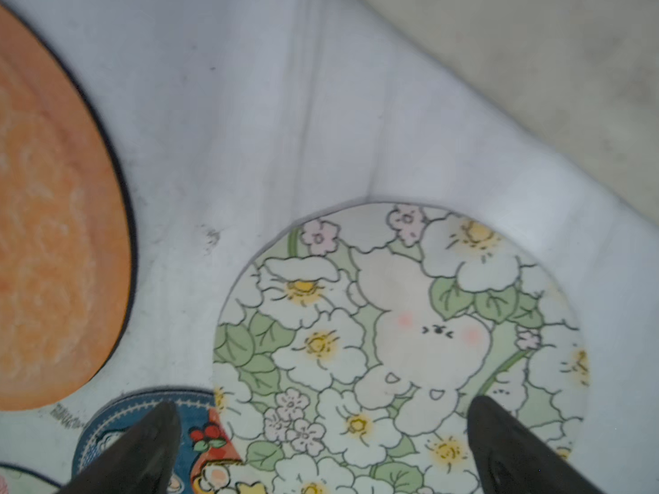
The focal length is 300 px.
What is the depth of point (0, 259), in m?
0.163
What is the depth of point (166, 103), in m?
0.136
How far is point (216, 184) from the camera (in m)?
0.142
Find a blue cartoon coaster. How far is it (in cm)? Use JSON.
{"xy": [206, 447], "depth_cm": 18.2}
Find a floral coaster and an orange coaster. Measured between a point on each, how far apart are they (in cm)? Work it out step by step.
Floral coaster: pixel (393, 313), depth ≈ 14.6 cm
Orange coaster: pixel (14, 254), depth ≈ 16.1 cm
Difference across the image ≈ 20.1 cm
Depth difference = 16.1 - 14.6 = 1.5 cm
Straight-line distance = √(difference across the image² + depth difference²) = √(20.1² + 1.5²) = 20.2 cm
